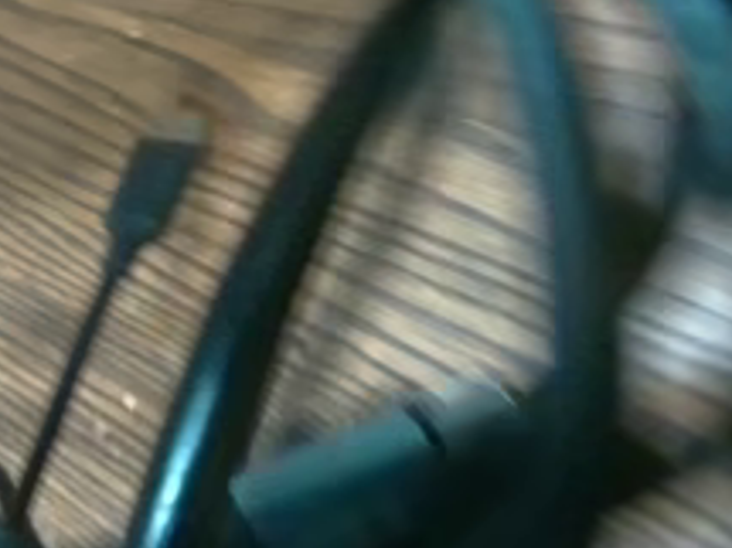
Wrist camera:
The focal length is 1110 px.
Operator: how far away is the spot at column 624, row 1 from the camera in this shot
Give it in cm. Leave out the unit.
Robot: 21.8
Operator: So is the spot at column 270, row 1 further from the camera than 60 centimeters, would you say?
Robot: No.
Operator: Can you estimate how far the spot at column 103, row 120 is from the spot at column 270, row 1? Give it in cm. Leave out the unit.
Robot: 5.0
